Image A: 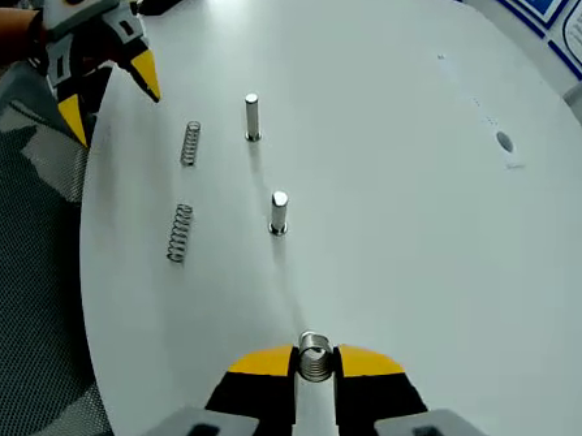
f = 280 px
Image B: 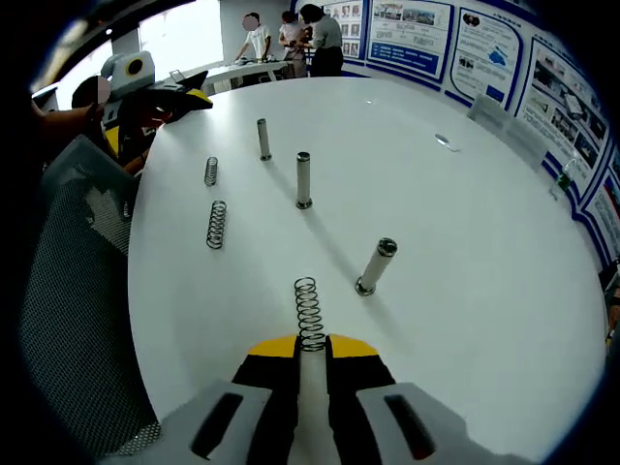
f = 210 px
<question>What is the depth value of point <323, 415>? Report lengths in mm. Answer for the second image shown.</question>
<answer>98</answer>
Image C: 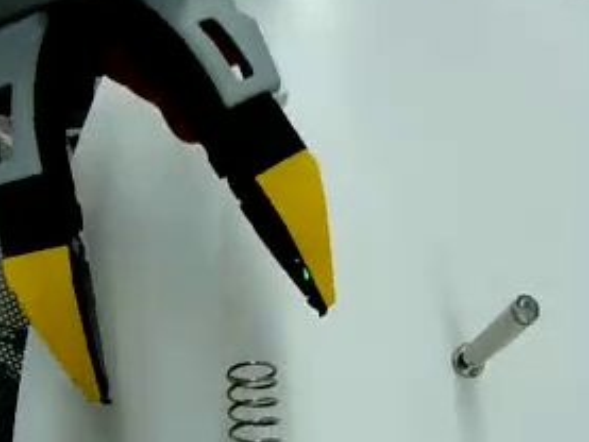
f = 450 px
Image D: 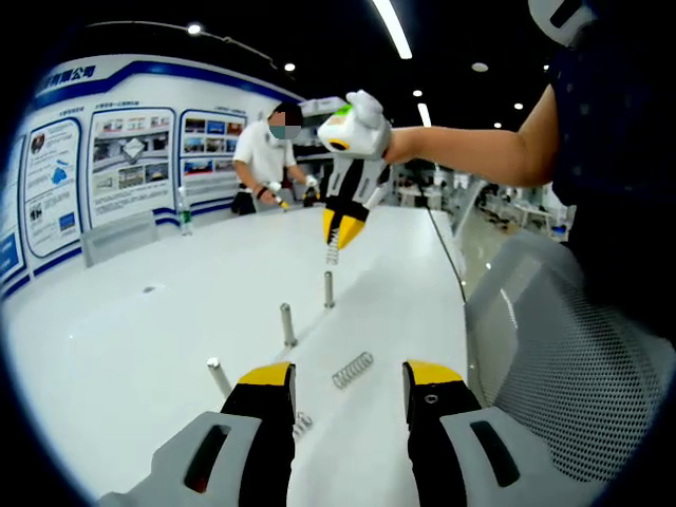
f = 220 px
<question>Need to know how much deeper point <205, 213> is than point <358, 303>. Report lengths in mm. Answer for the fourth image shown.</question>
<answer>1686</answer>
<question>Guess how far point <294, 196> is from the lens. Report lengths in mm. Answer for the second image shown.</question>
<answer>214</answer>
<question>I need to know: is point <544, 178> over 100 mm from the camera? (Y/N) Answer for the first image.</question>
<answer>Y</answer>
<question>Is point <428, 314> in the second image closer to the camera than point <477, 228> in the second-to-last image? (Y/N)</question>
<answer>Y</answer>
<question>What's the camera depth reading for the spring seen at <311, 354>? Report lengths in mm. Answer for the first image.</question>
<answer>107</answer>
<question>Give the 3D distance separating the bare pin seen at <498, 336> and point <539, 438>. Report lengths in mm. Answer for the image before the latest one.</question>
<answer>67</answer>
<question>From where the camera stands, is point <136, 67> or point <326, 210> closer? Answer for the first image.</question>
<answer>point <136, 67></answer>
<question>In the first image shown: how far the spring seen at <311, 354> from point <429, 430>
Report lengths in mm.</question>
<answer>67</answer>
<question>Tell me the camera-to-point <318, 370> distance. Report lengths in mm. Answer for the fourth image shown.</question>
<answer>223</answer>
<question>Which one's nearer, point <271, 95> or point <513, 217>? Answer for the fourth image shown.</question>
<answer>point <271, 95></answer>
